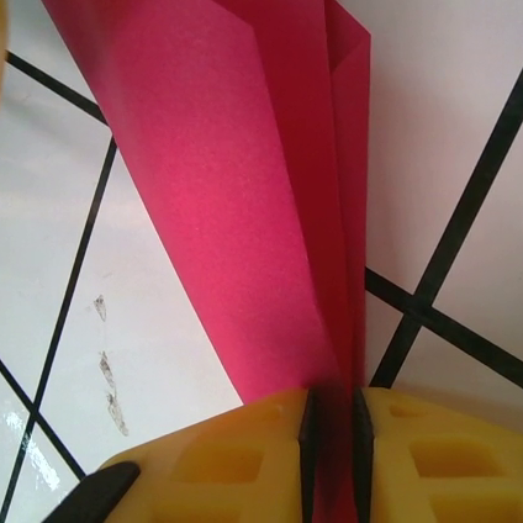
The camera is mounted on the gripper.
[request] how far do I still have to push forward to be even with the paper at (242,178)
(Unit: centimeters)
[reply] 1.1 centimeters
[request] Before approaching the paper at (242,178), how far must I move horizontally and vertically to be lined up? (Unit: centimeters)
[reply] Left 1.6 centimeters and up 4.3 centimeters
